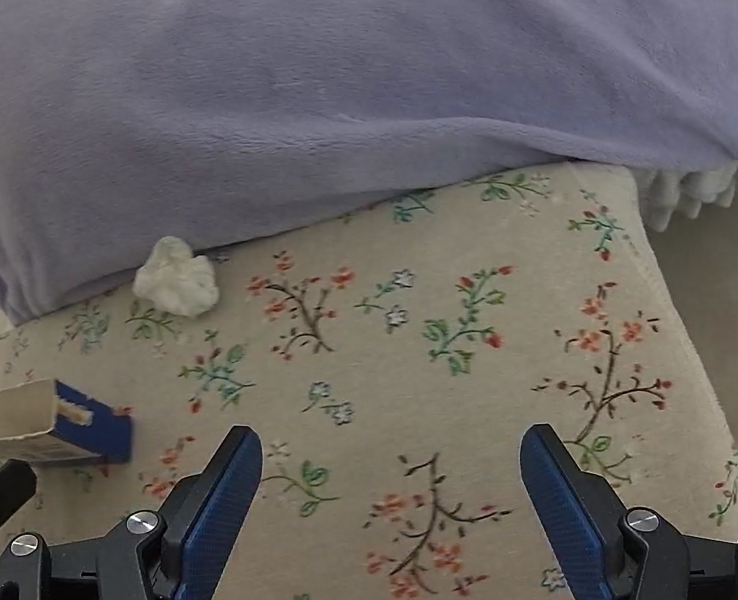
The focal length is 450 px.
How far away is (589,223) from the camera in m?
0.192

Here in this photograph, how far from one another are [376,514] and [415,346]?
0.071 meters

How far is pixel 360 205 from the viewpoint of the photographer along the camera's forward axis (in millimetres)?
223

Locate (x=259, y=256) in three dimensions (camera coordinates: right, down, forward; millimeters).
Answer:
(-57, -23, 229)

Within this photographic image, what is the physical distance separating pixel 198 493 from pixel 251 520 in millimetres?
99

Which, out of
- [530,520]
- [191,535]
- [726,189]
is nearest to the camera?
[191,535]

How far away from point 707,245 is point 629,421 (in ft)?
1.687

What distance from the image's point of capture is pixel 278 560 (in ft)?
0.509

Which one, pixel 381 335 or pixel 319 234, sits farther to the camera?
pixel 319 234

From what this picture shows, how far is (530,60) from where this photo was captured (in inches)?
7.37

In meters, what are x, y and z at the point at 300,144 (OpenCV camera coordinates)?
(-0.030, -0.067, 0.184)

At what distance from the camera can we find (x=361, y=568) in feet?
0.484

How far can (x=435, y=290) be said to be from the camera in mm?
195

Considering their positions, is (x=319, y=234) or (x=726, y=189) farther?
(x=726, y=189)

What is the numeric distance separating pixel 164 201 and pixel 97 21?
103 millimetres

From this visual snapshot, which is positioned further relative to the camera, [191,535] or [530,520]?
[530,520]

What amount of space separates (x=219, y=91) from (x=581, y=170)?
183 millimetres

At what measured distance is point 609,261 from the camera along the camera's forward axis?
18.1cm

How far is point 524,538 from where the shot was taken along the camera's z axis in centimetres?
13.9

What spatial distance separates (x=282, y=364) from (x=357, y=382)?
0.120 feet

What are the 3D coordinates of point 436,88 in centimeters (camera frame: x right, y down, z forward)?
(3.0, -9.9, 19.0)

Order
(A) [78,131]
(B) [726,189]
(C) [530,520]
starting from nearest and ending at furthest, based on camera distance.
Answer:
(C) [530,520] < (A) [78,131] < (B) [726,189]

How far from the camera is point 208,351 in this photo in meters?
0.209
